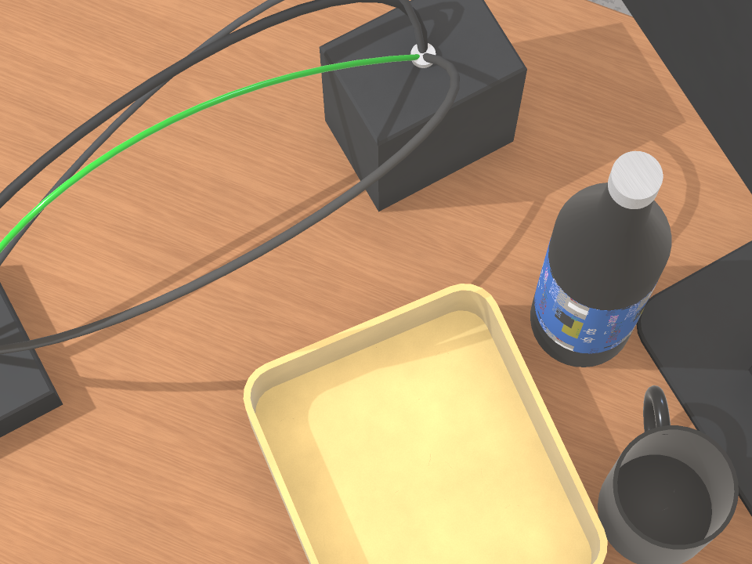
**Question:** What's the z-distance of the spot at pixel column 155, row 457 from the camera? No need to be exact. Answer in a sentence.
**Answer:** It's about 1.3 m away.

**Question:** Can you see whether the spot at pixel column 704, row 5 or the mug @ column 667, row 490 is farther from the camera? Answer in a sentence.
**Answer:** The mug @ column 667, row 490 lies farther out.

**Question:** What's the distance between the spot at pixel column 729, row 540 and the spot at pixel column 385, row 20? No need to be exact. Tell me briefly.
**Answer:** Looks like 0.4 m.

